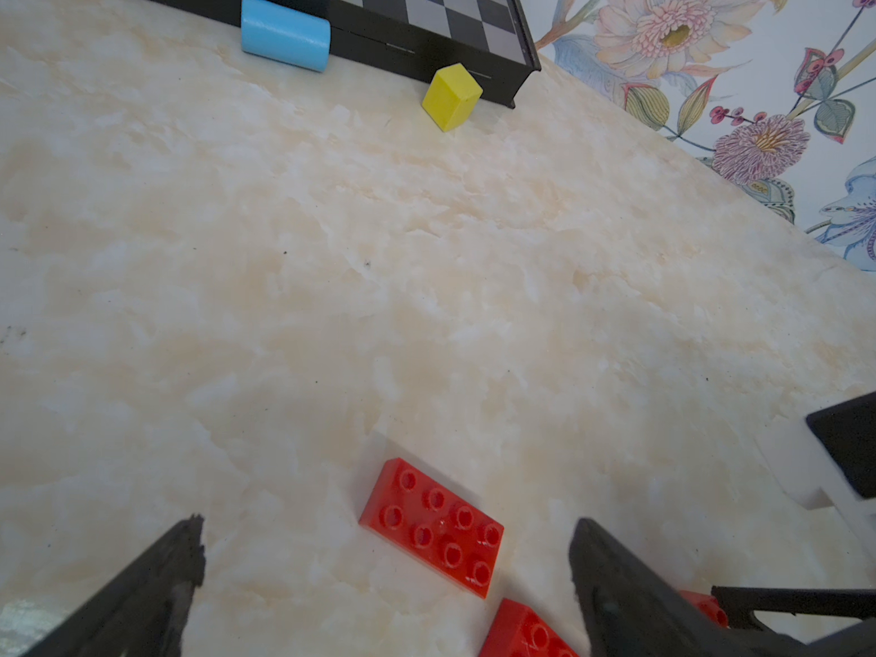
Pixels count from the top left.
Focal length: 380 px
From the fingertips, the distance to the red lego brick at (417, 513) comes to 87 millimeters.
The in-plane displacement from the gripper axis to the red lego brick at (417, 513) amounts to 14 millimeters to the right and 63 millimeters down.
